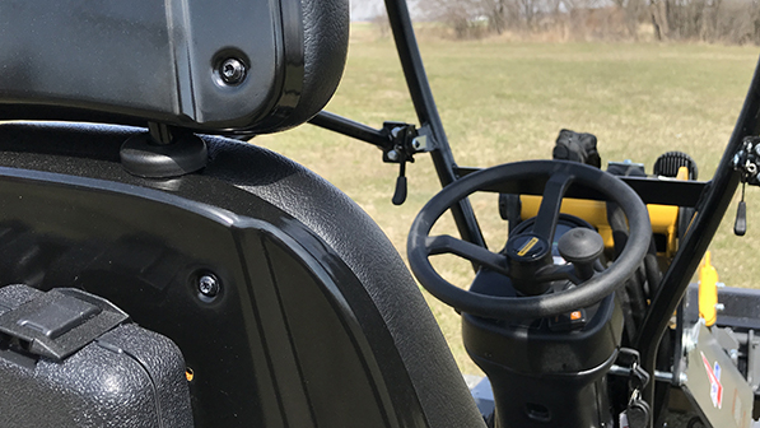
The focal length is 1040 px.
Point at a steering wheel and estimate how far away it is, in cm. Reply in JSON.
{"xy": [532, 245], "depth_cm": 161.5}
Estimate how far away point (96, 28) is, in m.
0.926
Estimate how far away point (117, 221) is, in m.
0.944
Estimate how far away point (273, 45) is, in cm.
90.0
